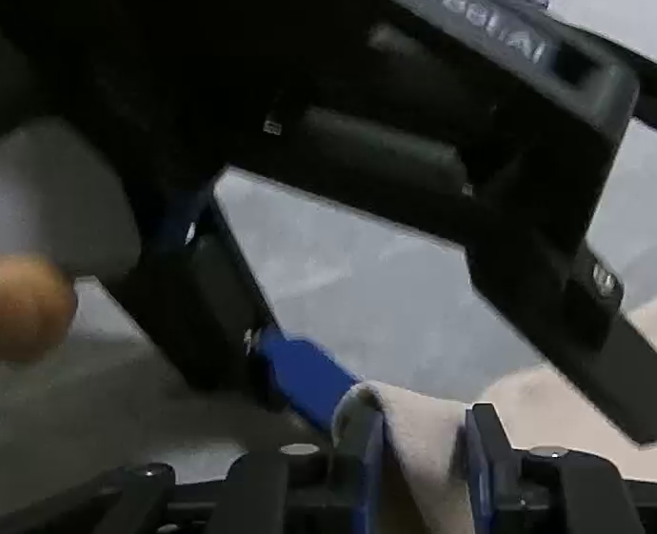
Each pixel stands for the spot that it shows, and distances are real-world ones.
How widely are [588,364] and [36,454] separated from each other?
0.145 meters

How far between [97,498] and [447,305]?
0.178 m

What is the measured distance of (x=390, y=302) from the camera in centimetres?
24.4

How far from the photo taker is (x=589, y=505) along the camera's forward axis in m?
0.078

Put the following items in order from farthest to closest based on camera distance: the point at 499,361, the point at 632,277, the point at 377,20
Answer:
the point at 632,277, the point at 499,361, the point at 377,20

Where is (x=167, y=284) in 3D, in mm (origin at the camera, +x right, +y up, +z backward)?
(-38, -4, -163)

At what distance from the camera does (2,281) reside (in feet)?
0.337

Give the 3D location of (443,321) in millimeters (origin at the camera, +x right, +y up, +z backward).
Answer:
(39, -19, -240)

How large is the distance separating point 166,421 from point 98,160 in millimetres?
96

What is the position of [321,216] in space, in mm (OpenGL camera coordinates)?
(-3, 20, -279)

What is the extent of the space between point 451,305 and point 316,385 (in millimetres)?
89

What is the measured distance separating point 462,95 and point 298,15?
0.026 m

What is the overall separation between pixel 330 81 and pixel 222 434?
120mm

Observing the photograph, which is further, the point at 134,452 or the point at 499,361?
the point at 499,361

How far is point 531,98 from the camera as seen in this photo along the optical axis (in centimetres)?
9.1

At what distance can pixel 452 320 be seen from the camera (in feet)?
0.788

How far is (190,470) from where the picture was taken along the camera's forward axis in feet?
0.598

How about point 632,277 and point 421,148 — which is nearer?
point 421,148

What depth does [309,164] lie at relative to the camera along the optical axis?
0.388 ft

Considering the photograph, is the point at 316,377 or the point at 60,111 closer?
the point at 60,111

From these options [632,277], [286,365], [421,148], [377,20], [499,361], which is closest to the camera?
[377,20]

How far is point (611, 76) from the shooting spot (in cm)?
9.2

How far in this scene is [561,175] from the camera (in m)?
0.099
